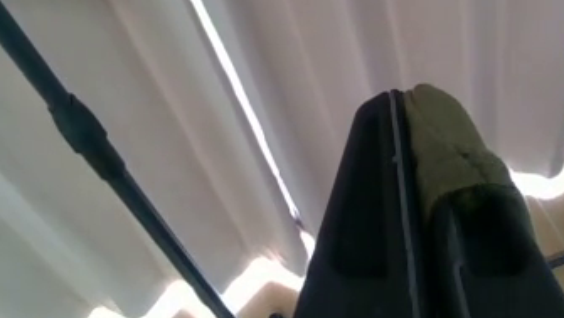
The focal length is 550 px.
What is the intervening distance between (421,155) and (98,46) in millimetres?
762

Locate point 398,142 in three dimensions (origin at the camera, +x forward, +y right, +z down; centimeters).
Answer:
(11.7, 2.6, -0.4)

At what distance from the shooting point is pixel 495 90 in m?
0.961

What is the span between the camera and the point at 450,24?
0.826 meters

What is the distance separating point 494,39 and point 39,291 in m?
1.007

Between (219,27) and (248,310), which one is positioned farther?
(248,310)

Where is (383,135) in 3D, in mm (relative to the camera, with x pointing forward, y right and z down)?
(120, 23, -5)

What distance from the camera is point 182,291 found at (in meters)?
1.251

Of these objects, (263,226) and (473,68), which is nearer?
(473,68)

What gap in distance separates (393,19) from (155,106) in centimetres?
40.2

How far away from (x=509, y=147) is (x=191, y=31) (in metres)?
0.695

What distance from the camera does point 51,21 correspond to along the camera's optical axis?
0.749 m

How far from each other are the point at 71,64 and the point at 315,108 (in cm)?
37.5

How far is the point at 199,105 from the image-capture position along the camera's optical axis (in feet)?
2.903

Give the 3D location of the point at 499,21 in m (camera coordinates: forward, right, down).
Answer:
(0.853, 0.361, -0.231)

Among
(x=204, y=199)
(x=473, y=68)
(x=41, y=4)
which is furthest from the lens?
(x=204, y=199)

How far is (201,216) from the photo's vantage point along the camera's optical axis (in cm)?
108.4

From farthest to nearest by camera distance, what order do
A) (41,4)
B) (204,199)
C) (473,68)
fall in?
1. (204,199)
2. (473,68)
3. (41,4)

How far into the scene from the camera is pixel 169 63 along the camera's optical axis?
833 mm

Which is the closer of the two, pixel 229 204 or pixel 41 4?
pixel 41 4

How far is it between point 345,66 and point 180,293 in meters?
0.671

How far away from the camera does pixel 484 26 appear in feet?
2.760

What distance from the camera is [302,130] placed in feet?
3.128
